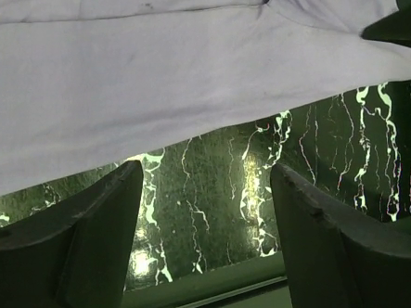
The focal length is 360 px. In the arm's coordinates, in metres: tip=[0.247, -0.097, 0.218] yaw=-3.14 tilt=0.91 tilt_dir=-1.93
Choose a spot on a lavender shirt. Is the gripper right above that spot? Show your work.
Lavender shirt: at (99, 35)
Going straight down, the gripper lands at: (113, 133)
Error right in the picture ~ -0.015 m
Error up in the picture ~ 0.089 m
Picture right, in the arm's axes = (cos(yaw), sin(yaw)) = (cos(-3.14), sin(-3.14)) = (-1.000, -0.002)
Picture up, in the arm's axes = (-sin(yaw), cos(yaw)) = (0.002, -1.000)
Move = error right * picture right + error up * picture up = -0.015 * (-1.000, -0.002) + 0.089 * (0.002, -1.000) = (0.015, -0.089) m
Target = tip + move = (0.247, -0.097) + (0.015, -0.089) = (0.262, -0.186) m
Distance to move = sqrt(0.015**2 + (-0.089)**2) = 0.090 m
Lined up (within 0.02 m)? 0.090 >= 0.02, so no
